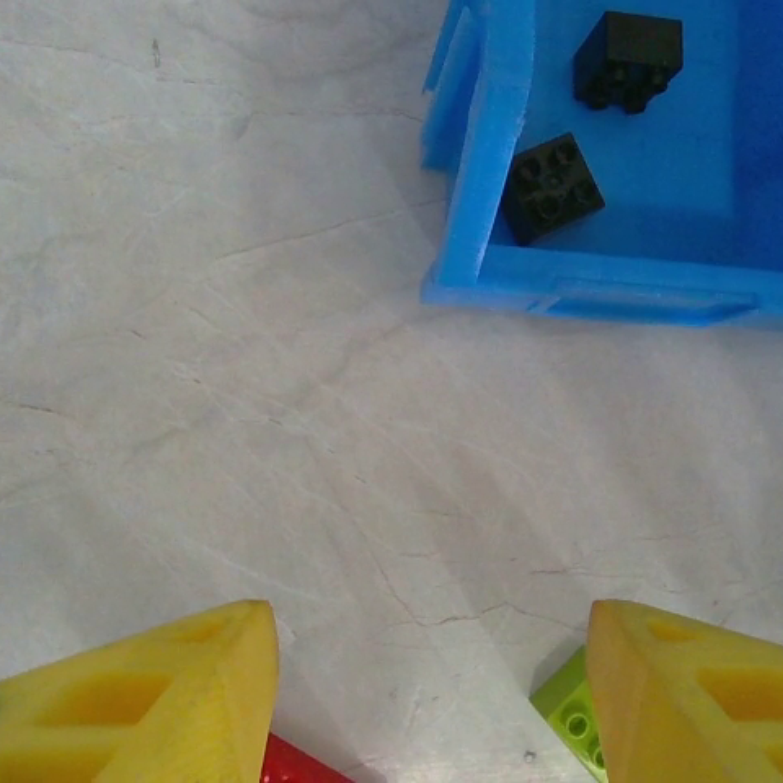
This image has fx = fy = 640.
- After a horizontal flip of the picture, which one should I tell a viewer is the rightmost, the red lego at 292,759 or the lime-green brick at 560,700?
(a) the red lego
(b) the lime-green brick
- (a)
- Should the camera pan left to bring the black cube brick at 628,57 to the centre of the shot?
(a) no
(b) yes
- (a)
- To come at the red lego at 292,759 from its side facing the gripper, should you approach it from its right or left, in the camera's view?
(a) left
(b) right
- (b)
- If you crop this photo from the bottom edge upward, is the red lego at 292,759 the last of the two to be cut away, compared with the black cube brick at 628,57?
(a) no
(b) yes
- (a)
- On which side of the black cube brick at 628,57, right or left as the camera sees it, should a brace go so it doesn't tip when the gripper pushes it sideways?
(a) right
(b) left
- (a)
